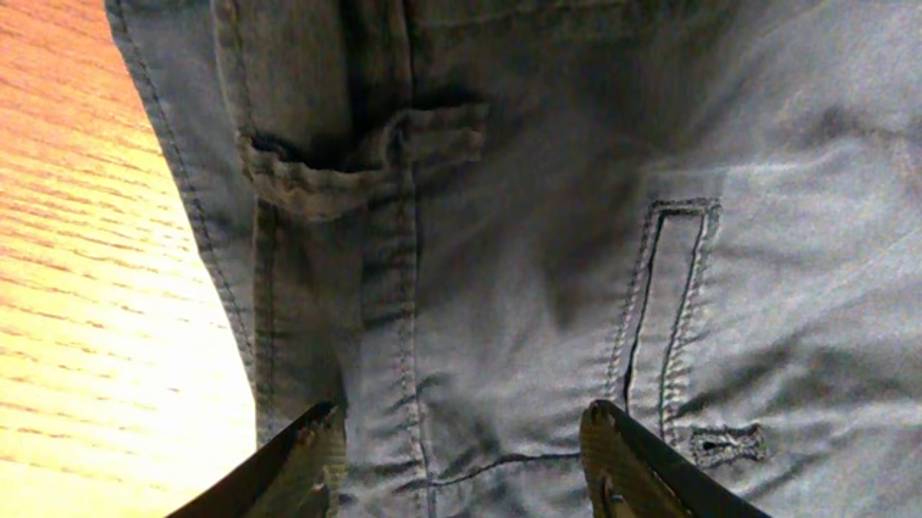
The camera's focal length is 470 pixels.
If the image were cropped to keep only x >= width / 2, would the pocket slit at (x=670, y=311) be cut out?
no
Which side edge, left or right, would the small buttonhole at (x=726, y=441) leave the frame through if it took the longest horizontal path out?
left
